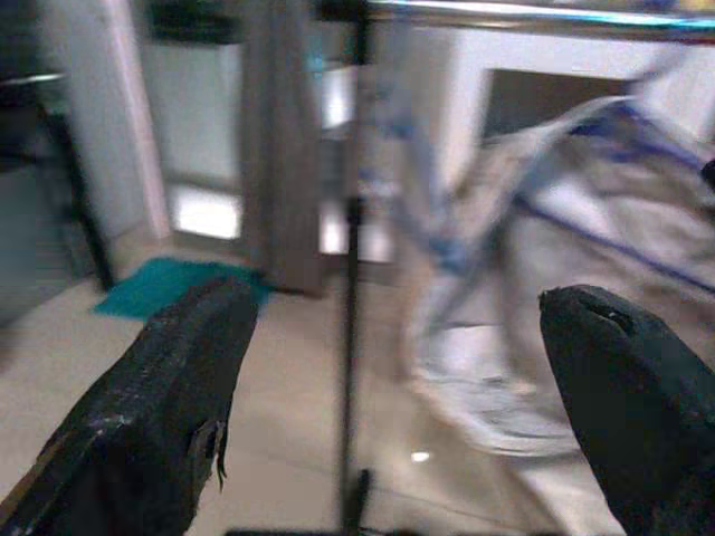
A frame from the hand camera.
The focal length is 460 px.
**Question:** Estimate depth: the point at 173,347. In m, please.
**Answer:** 0.068 m

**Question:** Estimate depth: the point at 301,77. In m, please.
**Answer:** 1.048 m

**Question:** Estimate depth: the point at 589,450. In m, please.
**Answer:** 0.082 m

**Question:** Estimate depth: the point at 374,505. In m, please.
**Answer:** 0.888 m

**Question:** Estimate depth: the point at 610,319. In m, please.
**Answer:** 0.081 m

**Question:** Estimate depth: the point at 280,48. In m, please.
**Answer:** 1.021 m

